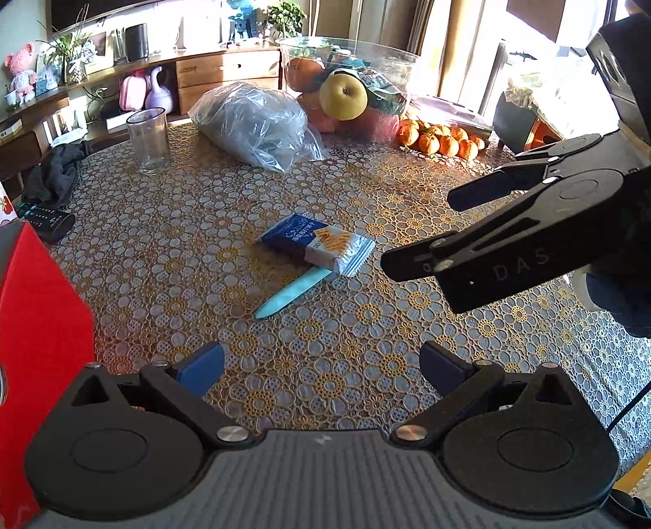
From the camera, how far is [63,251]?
244 millimetres

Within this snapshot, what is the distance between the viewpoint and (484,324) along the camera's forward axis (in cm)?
23.8

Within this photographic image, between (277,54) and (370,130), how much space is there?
3.909 ft

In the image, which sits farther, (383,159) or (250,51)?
(250,51)

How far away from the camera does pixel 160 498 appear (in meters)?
0.04

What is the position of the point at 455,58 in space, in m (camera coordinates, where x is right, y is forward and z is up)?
(0.678, 1.164, 1.082)

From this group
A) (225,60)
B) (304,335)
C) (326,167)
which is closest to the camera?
(304,335)

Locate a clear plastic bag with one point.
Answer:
(256, 122)

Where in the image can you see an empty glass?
[149,140]

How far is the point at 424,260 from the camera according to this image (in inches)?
5.68

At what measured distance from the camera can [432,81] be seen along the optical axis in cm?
126.4

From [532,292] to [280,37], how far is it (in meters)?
1.63

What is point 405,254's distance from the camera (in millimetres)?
153

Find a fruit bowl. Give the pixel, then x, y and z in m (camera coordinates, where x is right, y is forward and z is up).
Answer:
[350, 81], at (0.037, 0.350, 0.252)

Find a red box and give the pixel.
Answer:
[37,326]

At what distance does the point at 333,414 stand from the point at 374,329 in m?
0.07

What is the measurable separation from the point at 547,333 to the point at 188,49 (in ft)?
5.83

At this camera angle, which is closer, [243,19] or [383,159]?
[383,159]

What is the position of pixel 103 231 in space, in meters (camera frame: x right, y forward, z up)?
(-0.238, 0.268, 0.043)

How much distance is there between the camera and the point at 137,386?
77 mm

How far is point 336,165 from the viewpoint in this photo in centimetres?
38.3
